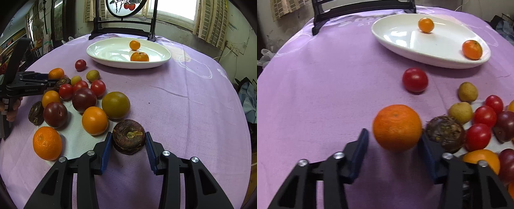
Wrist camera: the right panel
Which of the spot at pixel (418, 54) or the black framed stand located at (362, 7) is the shorter distance from the camera? The spot at pixel (418, 54).
farther from camera: the mandarin orange located at (397, 127) or the purple cloth located at (312, 89)? The purple cloth.
Is the separation between the spot at pixel (480, 94) and the camera under 21 centimetres? Reply YES or NO. YES.
For this image, determine the depth of the white oval plate located at (394, 34). Spell it out. Twenty-four centimetres.
How much distance separates the camera from the lone red tomato located at (414, 80)? Spell it out. Fourteen centimetres.
How far away does the spot at pixel (423, 113) sit from the point where this was shot? Spell it out. Fourteen centimetres.
how far away is the spot at pixel (491, 142) from the camera in this shot
Spell it out. Eleven centimetres.
